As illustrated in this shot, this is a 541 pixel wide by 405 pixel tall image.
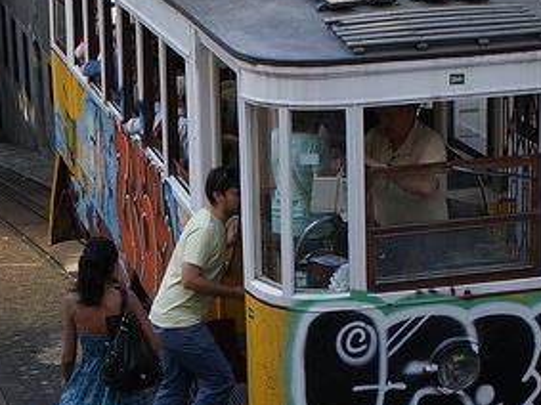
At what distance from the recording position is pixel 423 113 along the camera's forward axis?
25.8ft

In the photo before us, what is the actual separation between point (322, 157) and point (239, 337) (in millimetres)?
1993

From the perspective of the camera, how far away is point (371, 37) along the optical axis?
7227mm

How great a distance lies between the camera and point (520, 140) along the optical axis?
7616mm

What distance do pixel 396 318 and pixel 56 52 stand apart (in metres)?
8.57

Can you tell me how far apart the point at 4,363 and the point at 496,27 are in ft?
19.3

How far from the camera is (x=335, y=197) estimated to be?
7372mm

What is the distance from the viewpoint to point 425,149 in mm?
7514

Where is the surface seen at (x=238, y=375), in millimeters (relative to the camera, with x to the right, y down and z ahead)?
(-191, 1018, 9161)

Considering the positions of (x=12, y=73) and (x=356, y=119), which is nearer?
(x=356, y=119)

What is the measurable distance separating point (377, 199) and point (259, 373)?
3.45 ft

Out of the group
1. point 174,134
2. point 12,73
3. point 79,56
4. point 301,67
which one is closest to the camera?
point 301,67

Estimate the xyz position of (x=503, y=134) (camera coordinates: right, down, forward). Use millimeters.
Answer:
(1135, -331, 7697)

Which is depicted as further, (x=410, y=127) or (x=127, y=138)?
(x=127, y=138)

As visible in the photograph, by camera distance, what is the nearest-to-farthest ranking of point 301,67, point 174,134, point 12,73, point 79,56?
point 301,67
point 174,134
point 79,56
point 12,73

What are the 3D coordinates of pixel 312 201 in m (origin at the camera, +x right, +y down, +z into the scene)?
(0.20, 0.00, 7.40)

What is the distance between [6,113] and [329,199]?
112 feet

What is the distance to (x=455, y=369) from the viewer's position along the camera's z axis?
7.53 m

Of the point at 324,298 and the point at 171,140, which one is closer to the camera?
the point at 324,298

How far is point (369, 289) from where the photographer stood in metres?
7.38

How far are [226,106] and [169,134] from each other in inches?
35.8

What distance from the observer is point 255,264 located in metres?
7.68

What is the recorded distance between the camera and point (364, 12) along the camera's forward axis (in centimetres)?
768
